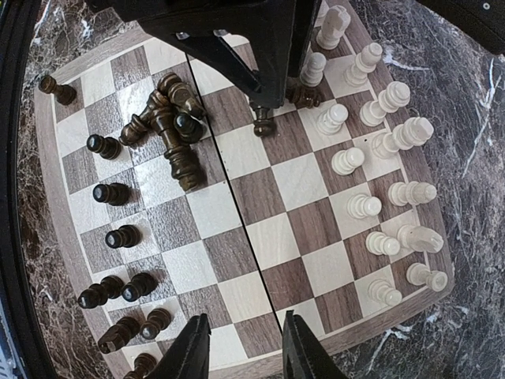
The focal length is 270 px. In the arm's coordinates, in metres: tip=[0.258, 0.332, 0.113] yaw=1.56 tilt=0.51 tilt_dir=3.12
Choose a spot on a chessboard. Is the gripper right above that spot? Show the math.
Chessboard: pixel (262, 244)
Going straight down, the gripper lands at: (246, 278)
Error right in the picture ≈ 0.010 m
Error up in the picture ≈ 0.023 m
Picture right, in the arm's axes = (cos(yaw), sin(yaw)) = (cos(1.56), sin(1.56)) = (0.011, 1.000)
Picture up, in the arm's axes = (-sin(yaw), cos(yaw)) = (-1.000, 0.011)
Move = error right · picture right + error up · picture up = 0.010 · (0.011, 1.000) + 0.023 · (-1.000, 0.011) = (-0.023, 0.010) m
Goal = tip + move = (0.258, 0.332) + (-0.023, 0.010) = (0.235, 0.342) m
Distance to move = √((-0.023)² + 0.010²) = 0.025 m
Lined up (within 0.02 m)? 0.025 ≥ 0.02, so no
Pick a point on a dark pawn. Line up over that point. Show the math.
Dark pawn: pixel (95, 296)
Going straight down, the gripper lands at: (246, 278)
Error right in the picture ≈ -0.090 m
Error up in the picture ≈ -0.008 m
Picture right, in the arm's axes = (cos(yaw), sin(yaw)) = (cos(1.56), sin(1.56)) = (0.011, 1.000)
Picture up, in the arm's axes = (-sin(yaw), cos(yaw)) = (-1.000, 0.011)
Move = error right · picture right + error up · picture up = -0.090 · (0.011, 1.000) + (-0.008) · (-1.000, 0.011) = (0.007, -0.090) m
Goal = tip + move = (0.258, 0.332) + (0.007, -0.090) = (0.265, 0.242) m
Distance to move = √(0.007² + (-0.090)²) = 0.090 m
Lined up before the move (within 0.02 m)? 0.090 ≥ 0.02, so no
